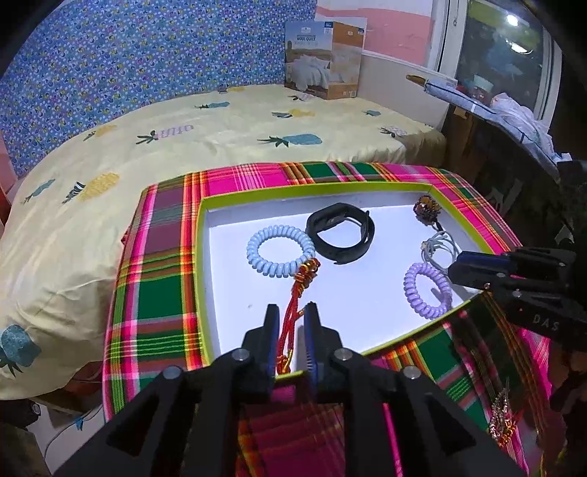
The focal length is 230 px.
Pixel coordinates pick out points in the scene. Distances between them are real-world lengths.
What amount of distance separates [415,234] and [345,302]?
0.129 metres

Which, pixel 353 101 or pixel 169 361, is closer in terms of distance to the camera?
pixel 169 361

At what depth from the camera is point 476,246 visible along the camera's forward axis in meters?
0.195

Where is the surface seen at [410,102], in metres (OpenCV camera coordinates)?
(0.699, -0.868, 0.959)

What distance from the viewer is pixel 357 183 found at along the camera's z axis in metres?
0.219

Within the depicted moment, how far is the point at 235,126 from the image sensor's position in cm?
61.7

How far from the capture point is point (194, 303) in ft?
0.490

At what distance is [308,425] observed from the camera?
0.103 meters

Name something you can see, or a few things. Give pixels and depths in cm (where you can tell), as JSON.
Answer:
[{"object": "red cord charm", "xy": [299, 293]}, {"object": "tray", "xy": [316, 186], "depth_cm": 20.9}, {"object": "purple coil band", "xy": [427, 291]}, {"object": "pale blue coil band", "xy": [280, 254]}, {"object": "black wristband", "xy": [340, 232], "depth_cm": 21.2}]

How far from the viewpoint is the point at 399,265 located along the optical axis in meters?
0.190

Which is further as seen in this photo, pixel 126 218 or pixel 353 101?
pixel 353 101

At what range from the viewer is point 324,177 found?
0.914ft

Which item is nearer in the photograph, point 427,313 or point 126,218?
point 427,313

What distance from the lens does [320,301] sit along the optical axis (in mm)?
160

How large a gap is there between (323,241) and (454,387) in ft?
0.544

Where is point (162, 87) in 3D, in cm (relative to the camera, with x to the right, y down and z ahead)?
(-64.9, -83.6, 77.8)

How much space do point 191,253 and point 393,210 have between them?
0.223 metres

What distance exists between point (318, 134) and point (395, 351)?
0.630 metres
